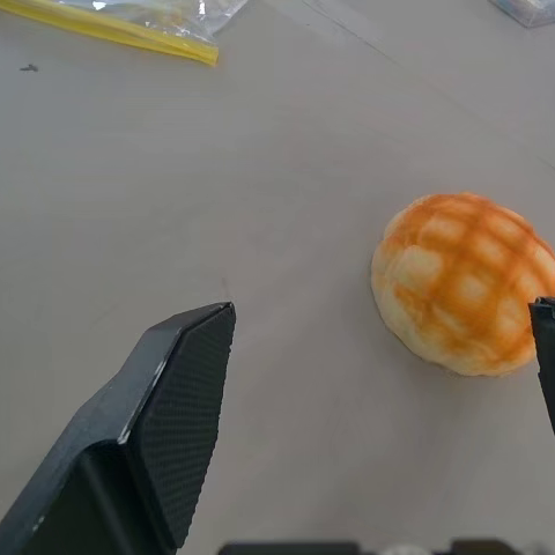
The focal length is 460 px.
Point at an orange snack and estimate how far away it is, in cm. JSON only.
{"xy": [459, 265], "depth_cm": 18.3}
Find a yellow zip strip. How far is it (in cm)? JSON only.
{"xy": [100, 26], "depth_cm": 27.3}
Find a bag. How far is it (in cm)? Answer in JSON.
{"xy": [179, 28], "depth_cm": 30.6}
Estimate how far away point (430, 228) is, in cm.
19.4
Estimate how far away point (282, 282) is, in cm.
20.7
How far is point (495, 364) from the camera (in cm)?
18.7
